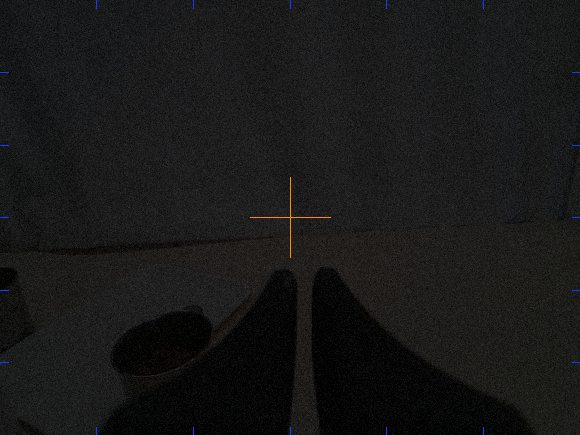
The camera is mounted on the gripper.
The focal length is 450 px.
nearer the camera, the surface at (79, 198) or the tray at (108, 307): The tray at (108, 307).
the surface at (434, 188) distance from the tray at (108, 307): 462 mm.
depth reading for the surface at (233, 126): 592 mm.
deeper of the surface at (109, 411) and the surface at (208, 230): The surface at (208, 230).
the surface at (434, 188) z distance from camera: 648 mm.
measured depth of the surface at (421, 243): 634 mm.
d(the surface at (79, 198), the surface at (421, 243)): 480 mm.
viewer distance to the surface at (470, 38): 561 mm.
